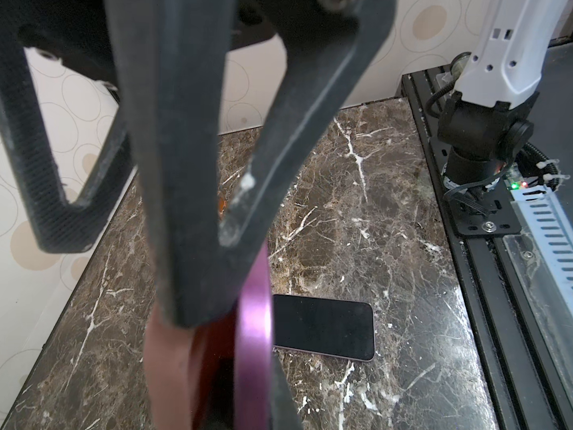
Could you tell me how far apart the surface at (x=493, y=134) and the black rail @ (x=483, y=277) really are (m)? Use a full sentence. The surface at (x=493, y=134) and the black rail @ (x=483, y=277) sit about 0.164m from each other.
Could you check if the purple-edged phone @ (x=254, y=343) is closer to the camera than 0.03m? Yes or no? no
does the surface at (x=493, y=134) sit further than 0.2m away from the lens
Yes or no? yes
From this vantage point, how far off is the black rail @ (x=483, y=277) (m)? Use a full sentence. The camera is separated from the black rail @ (x=483, y=277) by 0.382m.
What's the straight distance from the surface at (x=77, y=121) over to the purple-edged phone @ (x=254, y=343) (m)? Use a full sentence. The direct distance between the surface at (x=77, y=121) and the purple-edged phone @ (x=254, y=343) works out to 0.791m.
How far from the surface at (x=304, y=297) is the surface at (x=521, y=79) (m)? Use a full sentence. The surface at (x=304, y=297) lies at a distance from the surface at (x=521, y=79) of about 0.335m.
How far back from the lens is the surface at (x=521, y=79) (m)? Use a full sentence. The distance from the camera to the surface at (x=521, y=79) comes out to 0.312m.
